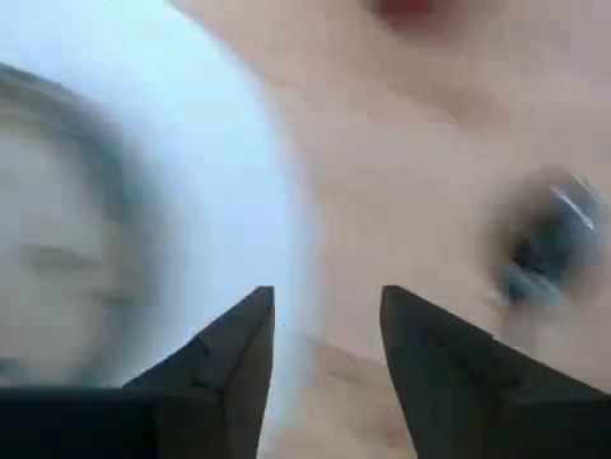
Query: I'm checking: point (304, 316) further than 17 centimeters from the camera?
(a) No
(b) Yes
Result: b
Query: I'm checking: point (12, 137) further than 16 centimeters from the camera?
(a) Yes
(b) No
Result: a
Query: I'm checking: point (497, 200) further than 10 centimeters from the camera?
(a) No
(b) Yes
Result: b
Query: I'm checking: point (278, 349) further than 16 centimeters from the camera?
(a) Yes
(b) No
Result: a
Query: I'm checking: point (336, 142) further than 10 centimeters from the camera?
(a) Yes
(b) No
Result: a
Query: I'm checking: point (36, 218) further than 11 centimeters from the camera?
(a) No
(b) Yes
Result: b
